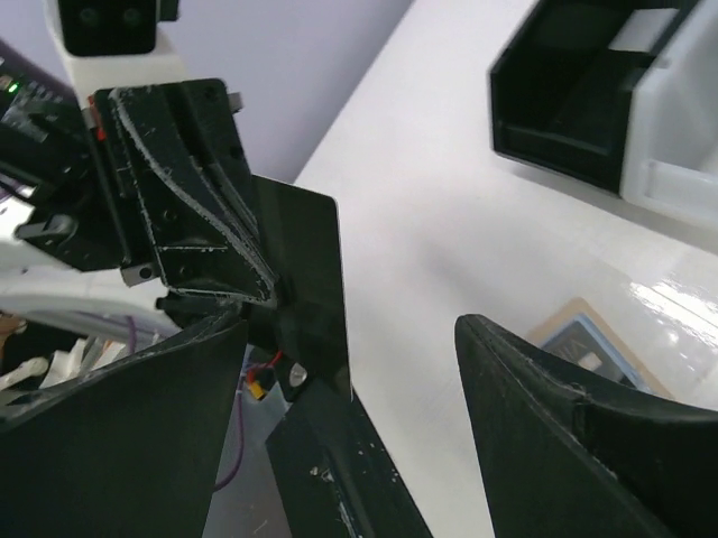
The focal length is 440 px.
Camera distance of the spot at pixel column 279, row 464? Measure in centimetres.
45.2 centimetres
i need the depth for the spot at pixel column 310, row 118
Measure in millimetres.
730 millimetres
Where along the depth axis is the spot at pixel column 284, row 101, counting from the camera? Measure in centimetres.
70.2 centimetres
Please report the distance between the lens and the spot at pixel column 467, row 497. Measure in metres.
0.293 metres
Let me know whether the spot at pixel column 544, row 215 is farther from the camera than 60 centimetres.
no
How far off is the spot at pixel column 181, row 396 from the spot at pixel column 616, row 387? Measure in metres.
0.088 metres
